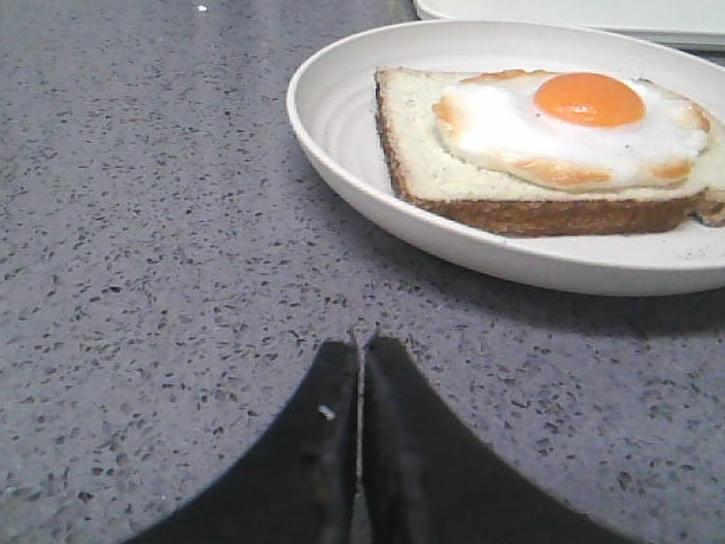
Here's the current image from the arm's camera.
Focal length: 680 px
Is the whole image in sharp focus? No, the gripper fingers in the foreground are blurry, while the plate and food are clearer.
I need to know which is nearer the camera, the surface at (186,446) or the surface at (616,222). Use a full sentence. Between the surface at (186,446) and the surface at (616,222), the one closer to the camera is the surface at (186,446).
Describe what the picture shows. A white plate holding a slice of bread topped with a fried egg sits on a speckled grey surface, with two dark gripper fingers at the bottom of the view.
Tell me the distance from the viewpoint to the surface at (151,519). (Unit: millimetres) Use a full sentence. The distance between the lens and the surface at (151,519) is 142 mm.
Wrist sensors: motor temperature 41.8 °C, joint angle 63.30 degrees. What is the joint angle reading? 63.30 degrees
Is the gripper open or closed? The gripper looks closed, with its two dark fingers almost touching.
